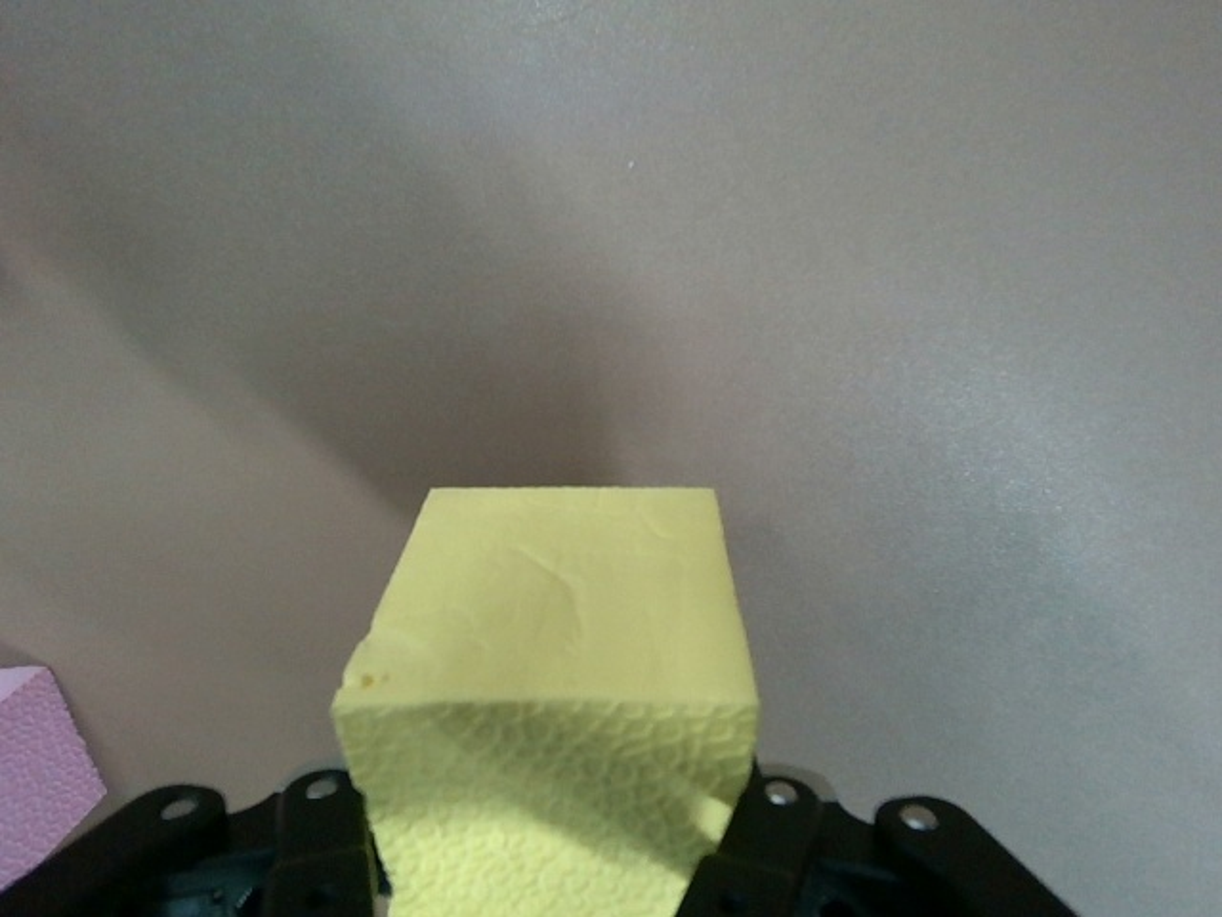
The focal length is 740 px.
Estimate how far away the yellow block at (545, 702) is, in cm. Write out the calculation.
Real size ~ 5.9 cm
Edge pixels: (335, 702), (757, 702)
Apparent size = 757 - 335 = 422 px
Distance = focal length * real size / apparent size = 740 * 5.9 / 422 = 10.3 cm
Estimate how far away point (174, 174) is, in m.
0.203
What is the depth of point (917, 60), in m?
0.178
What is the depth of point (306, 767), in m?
0.273
